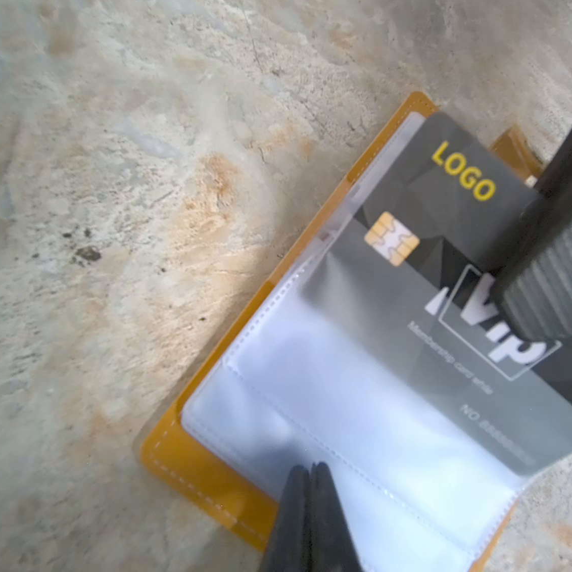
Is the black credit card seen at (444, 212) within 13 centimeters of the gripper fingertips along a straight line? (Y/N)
Y
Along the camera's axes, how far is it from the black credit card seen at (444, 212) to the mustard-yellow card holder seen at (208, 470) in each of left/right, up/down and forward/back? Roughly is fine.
left: 6 centimeters, down: 6 centimeters and forward: 2 centimeters
